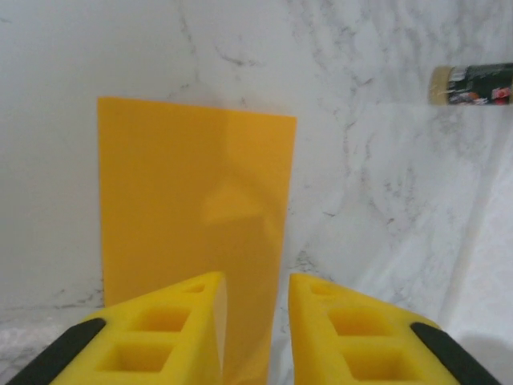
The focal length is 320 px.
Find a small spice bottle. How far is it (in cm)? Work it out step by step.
Location: (473, 84)
Edges: (470, 66), (470, 104)
Size in pixels = 104 - 66 = 38 px
Real size: about 3.5 cm
Depth = focal length * real size / size in pixels = 320 * 3.5 / 38 = 29.5 cm
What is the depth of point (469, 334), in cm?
61.2
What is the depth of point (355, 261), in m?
0.271
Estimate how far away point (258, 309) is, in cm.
18.4
